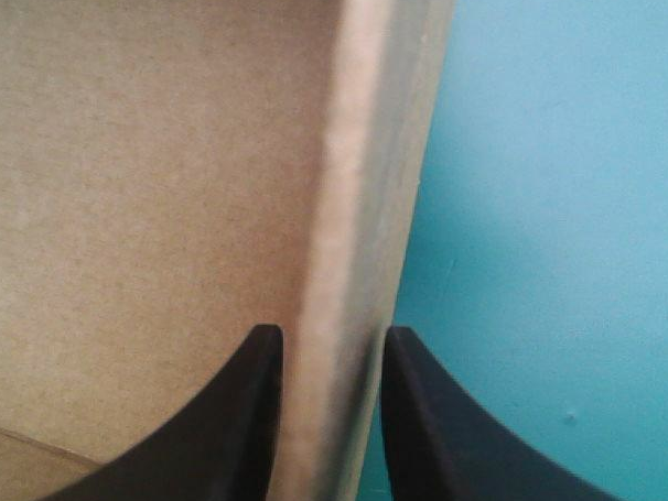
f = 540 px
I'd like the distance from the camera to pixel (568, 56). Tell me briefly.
Looks like 6.6 inches.
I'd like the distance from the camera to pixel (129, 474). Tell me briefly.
Looks like 2.6 inches.
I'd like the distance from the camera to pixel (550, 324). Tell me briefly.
Looks like 7.4 inches.
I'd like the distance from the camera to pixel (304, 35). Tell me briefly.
Looks like 6.1 inches.
